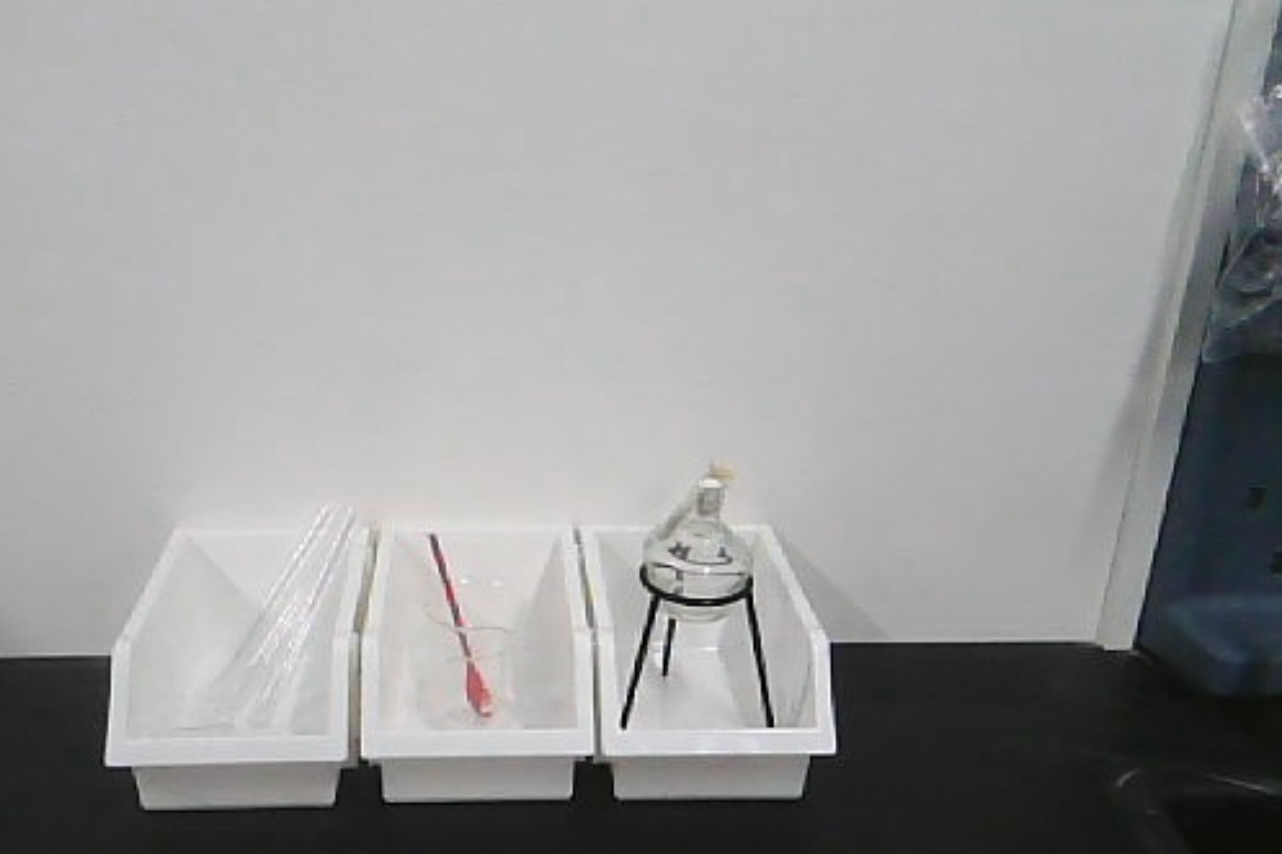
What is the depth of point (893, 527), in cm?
102.6
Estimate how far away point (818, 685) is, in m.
0.846
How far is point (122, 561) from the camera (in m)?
1.014
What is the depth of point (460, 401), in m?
0.974
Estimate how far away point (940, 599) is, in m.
1.061
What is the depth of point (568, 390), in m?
0.969
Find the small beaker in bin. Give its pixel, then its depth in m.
(499, 661), 0.994 m
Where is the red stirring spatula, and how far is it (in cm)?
(481, 700), 95.5 cm
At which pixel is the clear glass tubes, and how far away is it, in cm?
(238, 692), 97.5 cm
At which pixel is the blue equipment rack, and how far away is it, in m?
(1247, 592), 1.026 m
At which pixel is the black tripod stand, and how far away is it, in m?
(656, 602), 1.017 m
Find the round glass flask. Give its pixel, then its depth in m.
(697, 566), 0.926 m
